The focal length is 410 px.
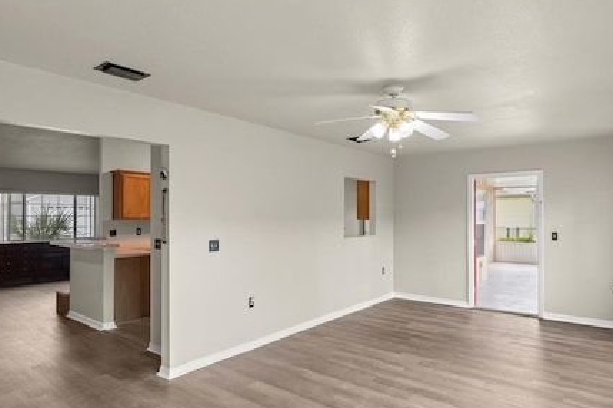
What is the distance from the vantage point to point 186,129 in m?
3.77

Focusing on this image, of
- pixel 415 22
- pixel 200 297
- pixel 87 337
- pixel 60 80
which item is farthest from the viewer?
pixel 87 337

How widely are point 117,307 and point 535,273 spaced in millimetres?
9301

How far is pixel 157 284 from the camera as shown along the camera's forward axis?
423cm

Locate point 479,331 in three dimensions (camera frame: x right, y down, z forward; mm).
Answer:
(2100, 1552, 4774)

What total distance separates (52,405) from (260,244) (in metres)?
2.26

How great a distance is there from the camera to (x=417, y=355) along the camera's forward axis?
398cm

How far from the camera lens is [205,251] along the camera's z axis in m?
3.89

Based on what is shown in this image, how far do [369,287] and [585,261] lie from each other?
114 inches

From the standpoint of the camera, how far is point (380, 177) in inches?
257

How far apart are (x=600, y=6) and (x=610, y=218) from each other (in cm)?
400

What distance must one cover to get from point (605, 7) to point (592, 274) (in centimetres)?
421

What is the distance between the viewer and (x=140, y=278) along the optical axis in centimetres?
549

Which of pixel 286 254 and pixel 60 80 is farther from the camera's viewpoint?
pixel 286 254

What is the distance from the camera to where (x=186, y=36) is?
7.61ft

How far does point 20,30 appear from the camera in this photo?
7.43 ft

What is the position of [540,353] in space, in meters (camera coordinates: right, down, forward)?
(2.40, 1.53, 3.99)

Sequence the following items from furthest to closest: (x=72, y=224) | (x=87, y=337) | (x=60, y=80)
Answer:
(x=72, y=224), (x=87, y=337), (x=60, y=80)

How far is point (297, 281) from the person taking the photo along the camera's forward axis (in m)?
4.97

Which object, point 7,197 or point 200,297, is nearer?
point 200,297

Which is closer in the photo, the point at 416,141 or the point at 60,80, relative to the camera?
the point at 60,80

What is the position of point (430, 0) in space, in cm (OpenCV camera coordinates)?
(58, -93, 188)

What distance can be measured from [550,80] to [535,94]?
337 mm
